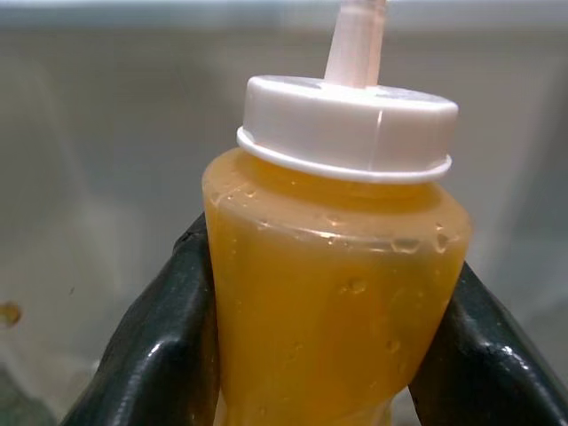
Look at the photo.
Query: depth from camera for the spot at pixel (329, 365)
Use metres. A rough figure will do.
Result: 0.06 m
Query: How far does the camera sit from the spot at pixel (312, 132) in metres? A rough figure will do.
Result: 0.05 m
Query: Distance between the spot at pixel (379, 403) and the spot at pixel (184, 241) please
Use metres. A rough figure will do.
Result: 0.05 m
